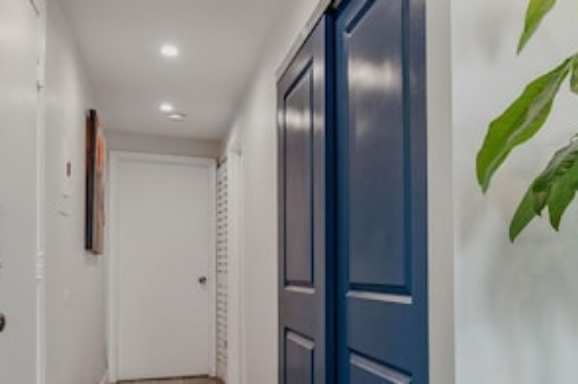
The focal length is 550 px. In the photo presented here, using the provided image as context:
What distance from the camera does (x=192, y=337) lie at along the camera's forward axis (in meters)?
5.48

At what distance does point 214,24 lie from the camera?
3206 mm

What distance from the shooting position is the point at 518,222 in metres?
1.03

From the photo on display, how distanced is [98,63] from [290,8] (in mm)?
1593

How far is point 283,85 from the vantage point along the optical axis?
275cm

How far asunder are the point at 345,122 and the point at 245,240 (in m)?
1.95

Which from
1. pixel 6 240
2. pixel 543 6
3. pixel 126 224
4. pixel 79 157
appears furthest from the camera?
pixel 126 224

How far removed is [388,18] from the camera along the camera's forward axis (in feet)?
5.24

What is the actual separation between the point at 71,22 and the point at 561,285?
2.94m

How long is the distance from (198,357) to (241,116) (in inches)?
101

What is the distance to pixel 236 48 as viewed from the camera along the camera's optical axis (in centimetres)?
349

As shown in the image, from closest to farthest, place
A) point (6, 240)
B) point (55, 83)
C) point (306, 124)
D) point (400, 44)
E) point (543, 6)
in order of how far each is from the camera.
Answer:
point (543, 6) < point (400, 44) < point (6, 240) < point (306, 124) < point (55, 83)

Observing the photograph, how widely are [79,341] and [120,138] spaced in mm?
2496

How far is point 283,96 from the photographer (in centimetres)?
274

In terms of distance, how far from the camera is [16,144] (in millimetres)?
2023

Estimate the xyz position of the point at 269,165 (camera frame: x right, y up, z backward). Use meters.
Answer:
(-0.09, 0.13, -3.08)

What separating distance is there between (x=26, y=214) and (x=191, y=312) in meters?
3.58

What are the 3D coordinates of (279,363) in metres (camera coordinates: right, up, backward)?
(-0.04, -0.85, -2.65)

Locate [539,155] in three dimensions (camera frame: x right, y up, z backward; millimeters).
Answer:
(570, 81, -1206)

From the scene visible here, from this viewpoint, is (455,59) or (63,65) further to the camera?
(63,65)

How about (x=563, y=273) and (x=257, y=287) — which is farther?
(x=257, y=287)

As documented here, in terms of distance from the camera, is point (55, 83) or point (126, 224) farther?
point (126, 224)

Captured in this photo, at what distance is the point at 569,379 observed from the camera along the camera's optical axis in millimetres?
1142
